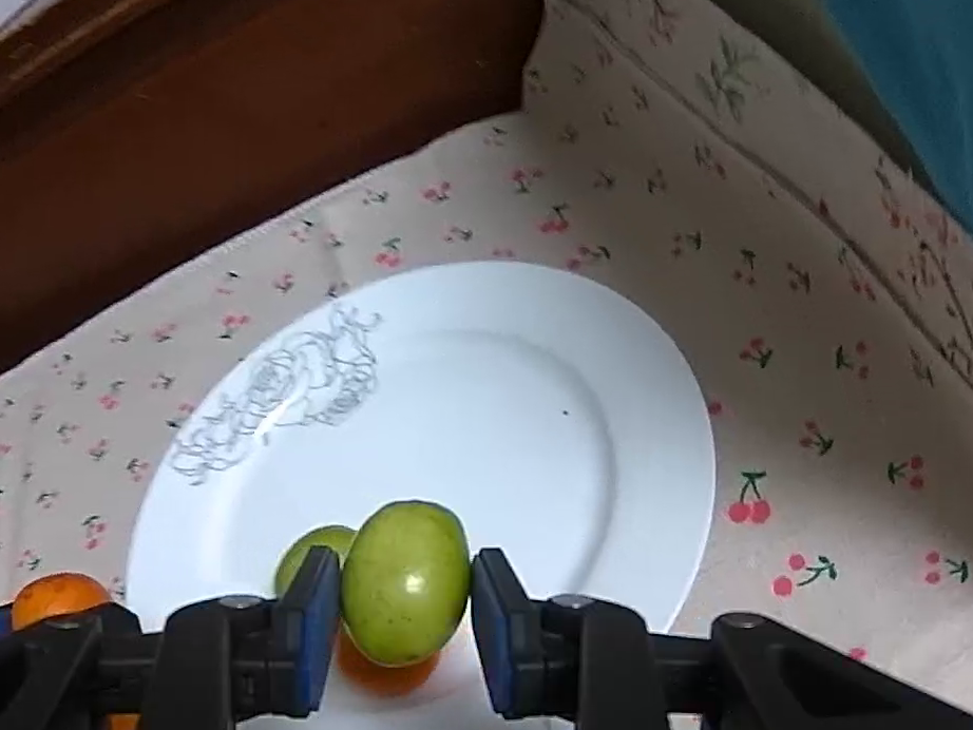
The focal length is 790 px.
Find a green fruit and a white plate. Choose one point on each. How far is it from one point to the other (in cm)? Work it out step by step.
Green fruit: at (408, 559), depth: about 14.1 cm
White plate: at (526, 398), depth: about 26.5 cm
Offset in the image plane: about 4.9 cm
Depth offset = 26.5 - 14.1 = 12.4 cm
Straight-line distance = sqrt(offset in the image plane^2 + depth offset^2) = sqrt(4.9^2 + 12.4^2) = 13.3 cm
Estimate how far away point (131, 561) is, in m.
0.276
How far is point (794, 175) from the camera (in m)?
0.213
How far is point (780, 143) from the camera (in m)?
0.210
